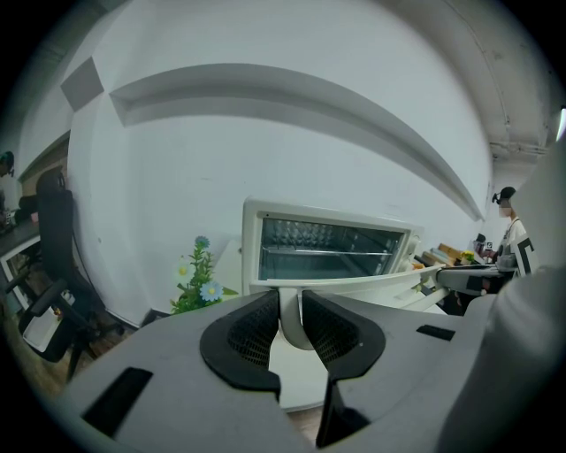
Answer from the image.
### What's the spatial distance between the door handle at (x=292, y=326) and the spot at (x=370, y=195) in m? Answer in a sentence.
My estimate is 0.777 meters.

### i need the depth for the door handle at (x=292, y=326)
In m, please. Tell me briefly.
Close to 0.098 meters.

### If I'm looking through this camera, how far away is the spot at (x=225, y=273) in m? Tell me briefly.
0.404 meters.

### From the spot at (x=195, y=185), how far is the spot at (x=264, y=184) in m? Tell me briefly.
Somewhere around 0.312 meters.

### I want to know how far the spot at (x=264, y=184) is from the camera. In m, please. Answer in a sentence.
I'd say 0.568 meters.

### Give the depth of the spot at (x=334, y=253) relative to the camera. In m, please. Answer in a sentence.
That's 0.470 meters.

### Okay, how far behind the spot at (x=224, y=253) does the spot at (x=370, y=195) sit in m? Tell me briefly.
by 0.158 meters

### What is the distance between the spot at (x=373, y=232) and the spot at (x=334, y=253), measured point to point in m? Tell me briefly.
Estimated: 0.167 meters.

